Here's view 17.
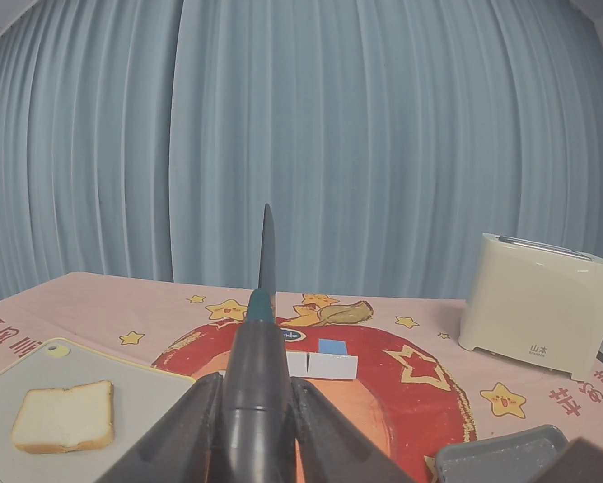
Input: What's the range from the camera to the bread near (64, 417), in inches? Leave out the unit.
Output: 4.1
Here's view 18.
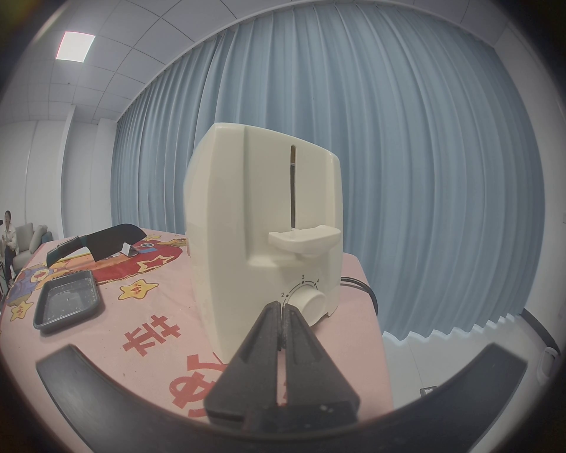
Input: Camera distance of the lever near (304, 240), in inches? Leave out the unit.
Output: 3.2
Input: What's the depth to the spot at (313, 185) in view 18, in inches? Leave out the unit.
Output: 4.4
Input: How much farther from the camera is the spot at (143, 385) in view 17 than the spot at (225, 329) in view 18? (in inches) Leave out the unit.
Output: 4.0
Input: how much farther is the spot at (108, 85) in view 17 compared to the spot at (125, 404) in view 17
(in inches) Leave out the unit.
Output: 26.0
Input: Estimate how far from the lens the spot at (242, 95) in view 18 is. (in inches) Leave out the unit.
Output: 33.8
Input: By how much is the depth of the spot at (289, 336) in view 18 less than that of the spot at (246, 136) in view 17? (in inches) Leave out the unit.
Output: 34.1
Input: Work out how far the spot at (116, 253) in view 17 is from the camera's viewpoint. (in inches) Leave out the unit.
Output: 38.1
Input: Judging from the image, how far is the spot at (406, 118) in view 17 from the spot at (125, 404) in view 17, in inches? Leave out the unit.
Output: 45.3
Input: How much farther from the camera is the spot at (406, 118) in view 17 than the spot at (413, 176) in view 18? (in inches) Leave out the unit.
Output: 9.7
